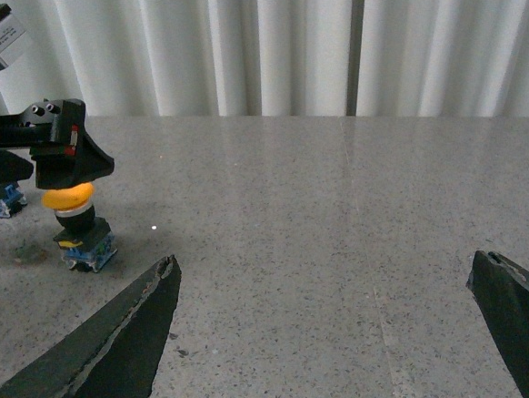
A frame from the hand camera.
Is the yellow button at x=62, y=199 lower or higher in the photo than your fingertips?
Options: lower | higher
higher
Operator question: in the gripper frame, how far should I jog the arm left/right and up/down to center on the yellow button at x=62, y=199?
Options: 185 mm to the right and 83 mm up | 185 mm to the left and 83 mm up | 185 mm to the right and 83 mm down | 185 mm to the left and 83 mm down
185 mm to the left and 83 mm down
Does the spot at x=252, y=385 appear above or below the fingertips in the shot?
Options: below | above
below
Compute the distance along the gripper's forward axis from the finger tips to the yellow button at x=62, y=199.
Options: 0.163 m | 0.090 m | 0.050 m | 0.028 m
0.163 m
